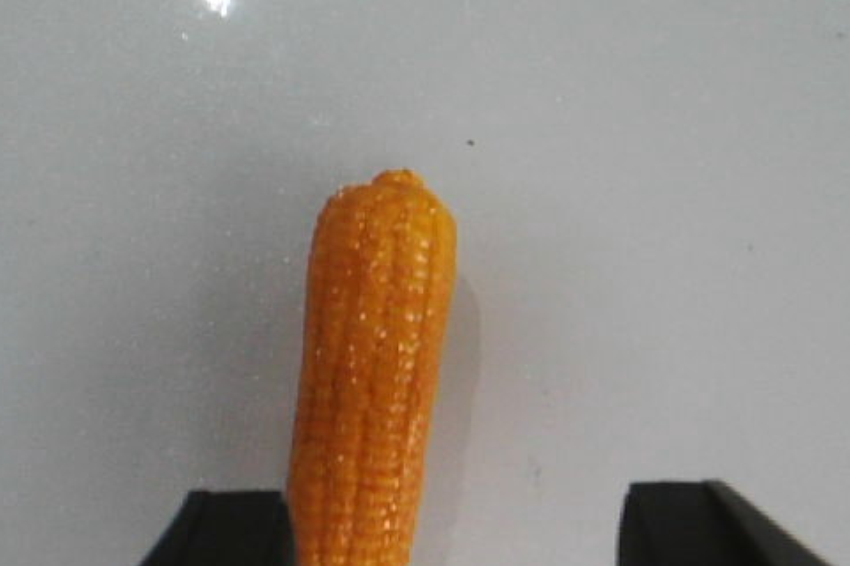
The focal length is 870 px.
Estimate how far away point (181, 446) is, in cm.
28.0
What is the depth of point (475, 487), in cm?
28.1
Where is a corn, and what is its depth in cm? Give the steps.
Location: (381, 257)
Edge pixels: (298, 402), (428, 414)
Size in pixels = √((428 − 298)² + (414 − 402)²) = 131 px
Real size ≈ 3.8 cm
Depth = focal length × real size / size in pixels = 870 × 3.8 / 131 = 25.2 cm
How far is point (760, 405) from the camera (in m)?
0.288
